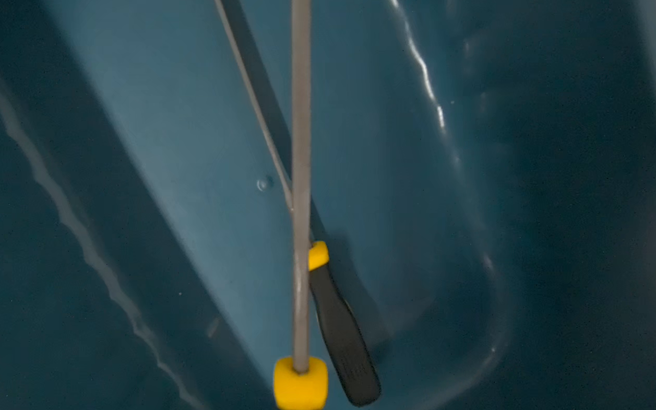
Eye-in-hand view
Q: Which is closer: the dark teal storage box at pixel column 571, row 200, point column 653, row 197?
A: point column 653, row 197
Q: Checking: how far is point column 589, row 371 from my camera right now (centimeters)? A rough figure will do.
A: 12 cm
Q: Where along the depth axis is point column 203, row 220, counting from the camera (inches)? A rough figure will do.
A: 5 in
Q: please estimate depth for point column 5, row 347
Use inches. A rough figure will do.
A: 3 in
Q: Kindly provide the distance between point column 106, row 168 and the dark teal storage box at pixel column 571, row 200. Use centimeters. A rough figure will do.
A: 15 cm
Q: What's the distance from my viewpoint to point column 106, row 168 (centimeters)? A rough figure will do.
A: 12 cm
